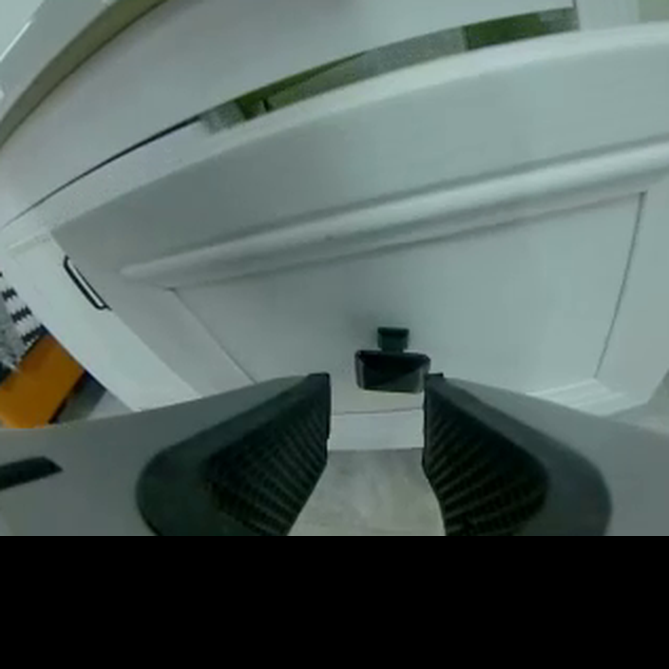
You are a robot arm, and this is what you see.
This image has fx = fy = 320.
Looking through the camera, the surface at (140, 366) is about 551mm away.
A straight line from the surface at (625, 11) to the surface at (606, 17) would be 15mm long.
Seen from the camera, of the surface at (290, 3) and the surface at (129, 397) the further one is the surface at (129, 397).
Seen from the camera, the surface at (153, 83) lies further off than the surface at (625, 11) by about 113mm.
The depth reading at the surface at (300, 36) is 179mm.
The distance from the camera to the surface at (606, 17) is 114mm.
